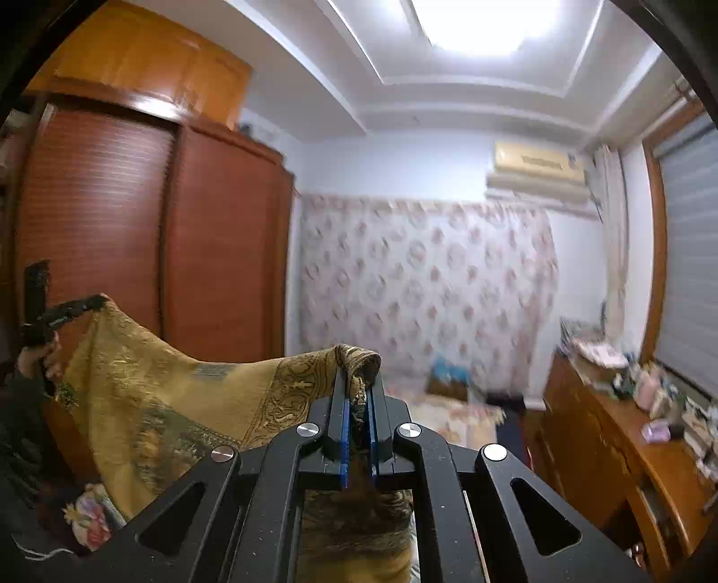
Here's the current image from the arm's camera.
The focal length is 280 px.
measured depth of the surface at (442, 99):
67.5 inches
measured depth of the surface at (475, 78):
53.8 inches
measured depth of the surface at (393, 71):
59.0 inches
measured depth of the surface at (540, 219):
75.6 inches
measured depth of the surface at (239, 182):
53.2 inches
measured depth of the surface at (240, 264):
59.3 inches
